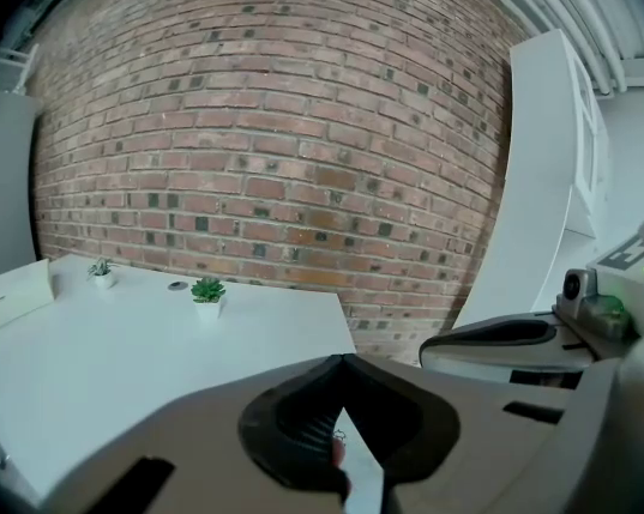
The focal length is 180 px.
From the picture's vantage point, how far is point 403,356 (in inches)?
28.93

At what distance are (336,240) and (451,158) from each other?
477 mm

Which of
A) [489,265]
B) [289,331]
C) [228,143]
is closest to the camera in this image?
[289,331]

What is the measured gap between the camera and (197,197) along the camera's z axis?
1.517 ft

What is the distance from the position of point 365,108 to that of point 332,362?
591mm

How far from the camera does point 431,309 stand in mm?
660

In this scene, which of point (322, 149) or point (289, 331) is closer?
point (289, 331)

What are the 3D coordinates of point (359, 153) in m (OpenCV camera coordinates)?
(0.099, -0.290, 0.463)

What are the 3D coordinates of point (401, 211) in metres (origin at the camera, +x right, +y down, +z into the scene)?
(0.244, -0.145, 0.524)

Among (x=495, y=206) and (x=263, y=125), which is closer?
(x=263, y=125)

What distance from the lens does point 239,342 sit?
32.7 centimetres

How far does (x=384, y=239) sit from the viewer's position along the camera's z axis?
1.799 ft

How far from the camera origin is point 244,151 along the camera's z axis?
43.9cm

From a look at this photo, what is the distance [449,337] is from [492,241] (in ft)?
2.196

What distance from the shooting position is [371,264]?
57.1 centimetres

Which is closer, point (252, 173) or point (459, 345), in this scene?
point (459, 345)

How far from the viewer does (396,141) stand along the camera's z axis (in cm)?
45.6

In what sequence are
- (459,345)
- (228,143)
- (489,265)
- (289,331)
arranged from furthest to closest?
(489,265) > (228,143) > (289,331) > (459,345)

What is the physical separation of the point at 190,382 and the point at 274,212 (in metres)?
0.431

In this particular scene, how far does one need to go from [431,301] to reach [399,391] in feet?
2.391

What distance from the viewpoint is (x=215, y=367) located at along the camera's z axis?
258mm

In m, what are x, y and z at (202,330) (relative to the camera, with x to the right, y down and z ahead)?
(-0.255, 0.150, 0.331)

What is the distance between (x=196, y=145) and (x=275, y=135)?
0.229 metres
